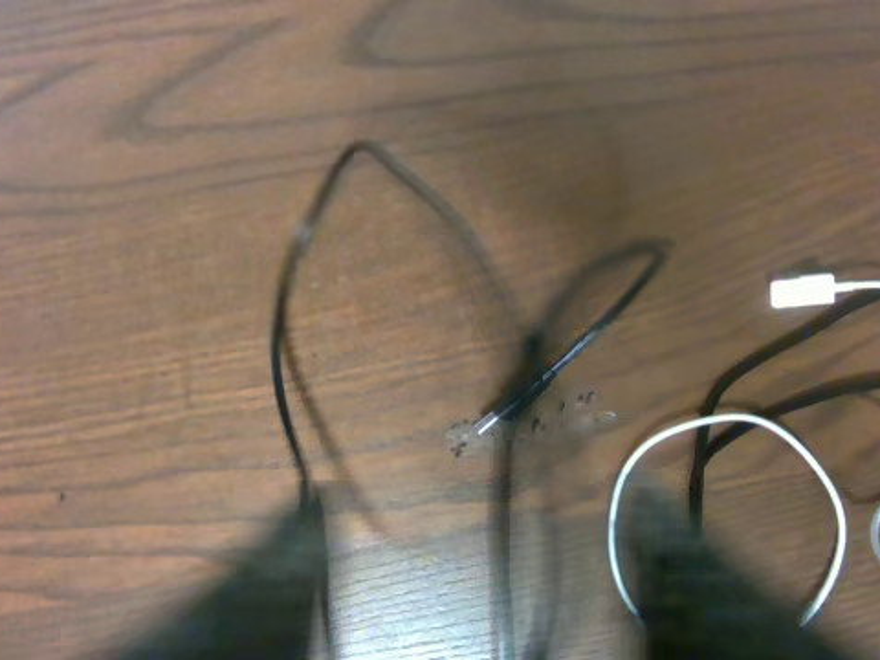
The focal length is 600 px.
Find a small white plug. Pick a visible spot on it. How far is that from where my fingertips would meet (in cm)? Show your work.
Where the fingertips would meet: at (464, 546), depth ≈ 9.5 cm
Small white plug: at (794, 292), depth ≈ 28.5 cm
Ahead = object depth − fingertip depth = 28.5 − 9.5 = 19.0 cm
Right of the fingertips ≈ 15.9 cm
Down from the fingertips ≈ -5.2 cm
Total distance = √(ahead² + right² + down²) = √(19.0² + 15.9² + (-5.2)²) = 25.3 cm
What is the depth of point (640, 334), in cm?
29.0
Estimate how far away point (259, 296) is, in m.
0.309
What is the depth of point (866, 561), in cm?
26.7
